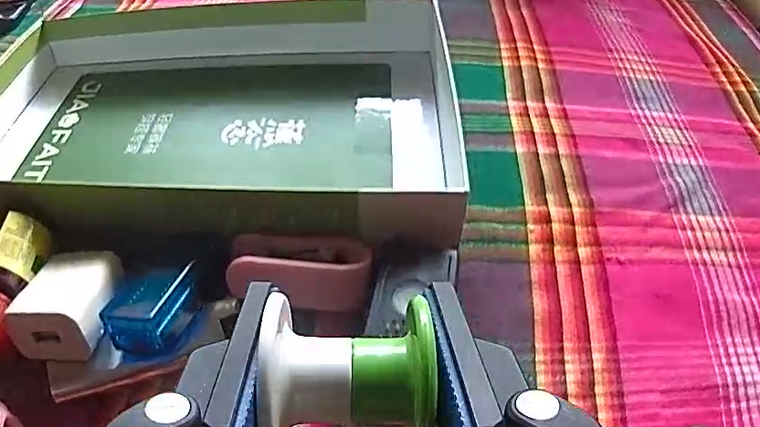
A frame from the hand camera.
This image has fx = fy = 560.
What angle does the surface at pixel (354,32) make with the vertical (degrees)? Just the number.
4

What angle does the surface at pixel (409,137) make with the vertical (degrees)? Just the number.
89

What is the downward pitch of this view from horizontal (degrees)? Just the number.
47

